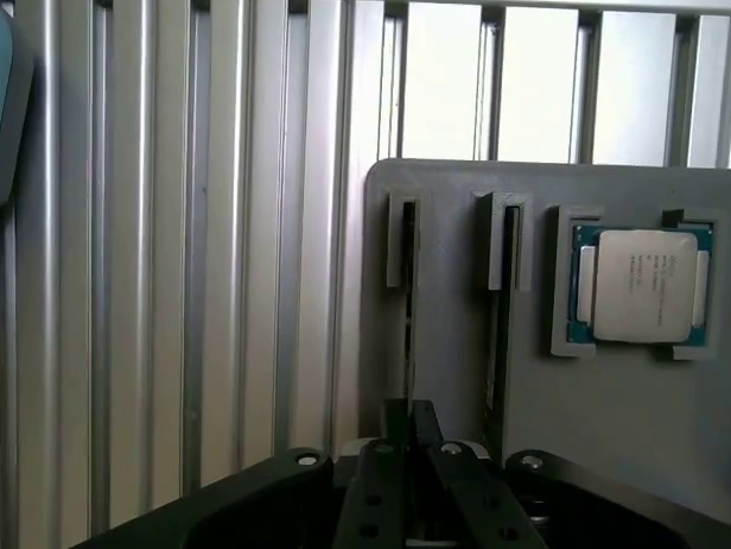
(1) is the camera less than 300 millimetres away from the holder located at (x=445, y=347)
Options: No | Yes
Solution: Yes
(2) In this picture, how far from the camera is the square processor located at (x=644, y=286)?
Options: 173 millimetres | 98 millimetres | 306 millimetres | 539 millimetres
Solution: 173 millimetres
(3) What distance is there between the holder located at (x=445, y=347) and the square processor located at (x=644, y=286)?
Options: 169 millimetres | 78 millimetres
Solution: 78 millimetres
